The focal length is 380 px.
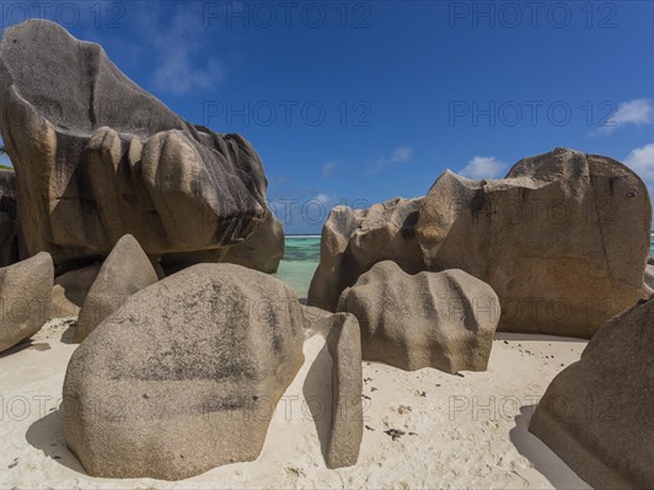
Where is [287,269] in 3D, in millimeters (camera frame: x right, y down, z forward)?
(-1717, 1057, 16093)

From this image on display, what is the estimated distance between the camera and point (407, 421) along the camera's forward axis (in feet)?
9.18

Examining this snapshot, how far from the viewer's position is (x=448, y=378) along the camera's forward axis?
353 centimetres

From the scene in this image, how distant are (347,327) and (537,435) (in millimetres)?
1519

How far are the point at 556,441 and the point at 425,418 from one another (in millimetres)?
843

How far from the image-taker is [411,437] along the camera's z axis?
262 centimetres

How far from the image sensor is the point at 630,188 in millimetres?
5029

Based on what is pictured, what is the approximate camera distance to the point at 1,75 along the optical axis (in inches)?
216

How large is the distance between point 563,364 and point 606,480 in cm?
250

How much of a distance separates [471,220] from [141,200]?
5089 millimetres

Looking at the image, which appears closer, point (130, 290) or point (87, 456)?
point (87, 456)

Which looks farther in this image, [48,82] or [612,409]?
[48,82]

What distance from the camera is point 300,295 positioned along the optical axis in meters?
9.89

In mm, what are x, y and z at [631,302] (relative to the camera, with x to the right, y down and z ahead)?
(4197, 798, 5230)

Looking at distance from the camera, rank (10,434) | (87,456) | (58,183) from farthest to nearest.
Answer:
(58,183)
(10,434)
(87,456)

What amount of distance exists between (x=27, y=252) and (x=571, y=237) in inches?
351

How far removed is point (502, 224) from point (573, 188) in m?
1.03

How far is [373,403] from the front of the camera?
9.85ft

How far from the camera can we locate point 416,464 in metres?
2.36

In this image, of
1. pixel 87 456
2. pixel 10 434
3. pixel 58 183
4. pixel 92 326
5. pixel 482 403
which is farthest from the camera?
pixel 58 183

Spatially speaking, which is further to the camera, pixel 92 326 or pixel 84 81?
pixel 84 81

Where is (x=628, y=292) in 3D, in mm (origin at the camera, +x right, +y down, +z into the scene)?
(4120, 656, 5175)

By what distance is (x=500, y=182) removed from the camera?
544cm
